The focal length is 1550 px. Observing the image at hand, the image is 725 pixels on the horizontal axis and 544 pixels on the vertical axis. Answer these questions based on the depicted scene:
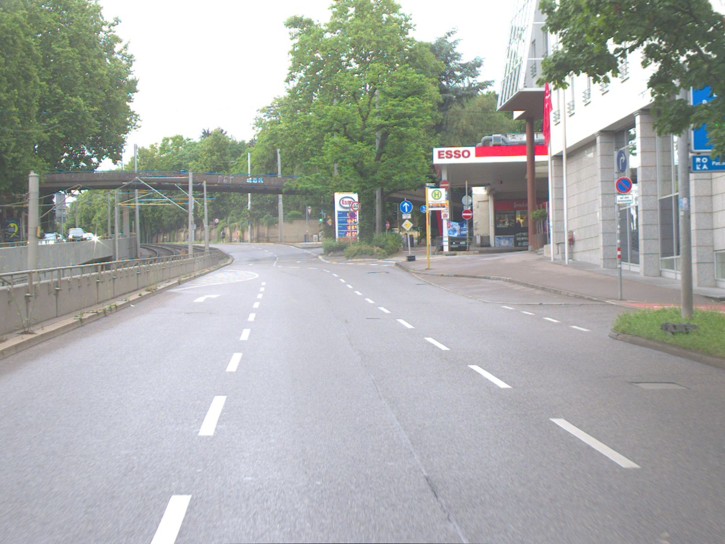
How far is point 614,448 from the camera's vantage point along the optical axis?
11359 millimetres

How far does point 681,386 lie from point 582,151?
50018 millimetres

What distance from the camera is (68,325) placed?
2493 cm

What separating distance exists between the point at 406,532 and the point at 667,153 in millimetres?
43403

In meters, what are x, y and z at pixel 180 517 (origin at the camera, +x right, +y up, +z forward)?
(-0.99, -1.33, 8.45)

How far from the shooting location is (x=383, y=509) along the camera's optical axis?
8786mm

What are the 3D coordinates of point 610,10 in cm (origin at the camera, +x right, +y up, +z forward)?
(318, 333, 1994)

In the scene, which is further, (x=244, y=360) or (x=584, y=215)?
(x=584, y=215)

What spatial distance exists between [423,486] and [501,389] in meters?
6.21

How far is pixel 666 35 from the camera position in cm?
2414

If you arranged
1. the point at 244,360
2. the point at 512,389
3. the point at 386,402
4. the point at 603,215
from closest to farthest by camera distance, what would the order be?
the point at 386,402 < the point at 512,389 < the point at 244,360 < the point at 603,215

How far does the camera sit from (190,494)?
9.19 metres

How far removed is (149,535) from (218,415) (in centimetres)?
536

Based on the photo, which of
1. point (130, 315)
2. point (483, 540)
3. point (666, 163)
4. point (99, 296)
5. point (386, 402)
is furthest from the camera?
point (666, 163)

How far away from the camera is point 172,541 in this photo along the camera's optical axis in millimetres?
7865

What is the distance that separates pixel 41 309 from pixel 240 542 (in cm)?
1843

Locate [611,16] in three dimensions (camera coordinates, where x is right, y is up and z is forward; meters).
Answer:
(3.26, 3.32, 20.31)

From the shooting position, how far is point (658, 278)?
148 feet

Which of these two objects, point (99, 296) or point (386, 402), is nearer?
point (386, 402)

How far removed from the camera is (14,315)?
23.2m

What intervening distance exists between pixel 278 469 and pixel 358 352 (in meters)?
10.4

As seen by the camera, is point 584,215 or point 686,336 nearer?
point 686,336

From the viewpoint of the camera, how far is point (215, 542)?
7.83 metres
